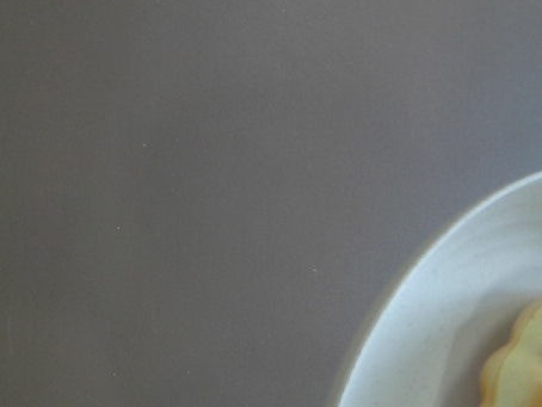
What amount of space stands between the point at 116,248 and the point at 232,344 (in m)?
0.074

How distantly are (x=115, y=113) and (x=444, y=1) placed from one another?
21.7cm

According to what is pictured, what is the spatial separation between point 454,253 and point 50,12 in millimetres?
216

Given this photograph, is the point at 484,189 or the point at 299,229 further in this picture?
the point at 484,189

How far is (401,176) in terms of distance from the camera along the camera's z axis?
32.4cm

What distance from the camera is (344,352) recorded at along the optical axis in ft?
0.969

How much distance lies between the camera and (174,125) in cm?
28.3

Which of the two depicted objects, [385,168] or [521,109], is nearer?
[385,168]

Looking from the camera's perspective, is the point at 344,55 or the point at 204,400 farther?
the point at 344,55

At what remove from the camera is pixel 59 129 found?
263 millimetres

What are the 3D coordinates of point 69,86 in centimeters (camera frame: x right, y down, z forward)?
(-9.6, -5.6, 26.8)

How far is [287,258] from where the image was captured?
29.2cm

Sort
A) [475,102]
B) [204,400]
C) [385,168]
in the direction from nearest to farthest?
[204,400] < [385,168] < [475,102]

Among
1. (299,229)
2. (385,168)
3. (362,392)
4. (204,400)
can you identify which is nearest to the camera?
(362,392)

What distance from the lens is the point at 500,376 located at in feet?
0.579

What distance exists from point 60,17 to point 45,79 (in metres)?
0.032

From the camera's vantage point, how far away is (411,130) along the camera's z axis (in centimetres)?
33.1

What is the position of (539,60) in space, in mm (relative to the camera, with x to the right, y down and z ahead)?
(177, -95, 373)

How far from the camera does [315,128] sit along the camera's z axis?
12.18 inches

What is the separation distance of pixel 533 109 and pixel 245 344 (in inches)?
9.55

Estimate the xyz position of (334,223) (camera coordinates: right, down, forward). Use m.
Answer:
(0.035, 0.011, 0.305)

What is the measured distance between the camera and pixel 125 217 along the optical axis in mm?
267

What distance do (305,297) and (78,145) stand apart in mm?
137
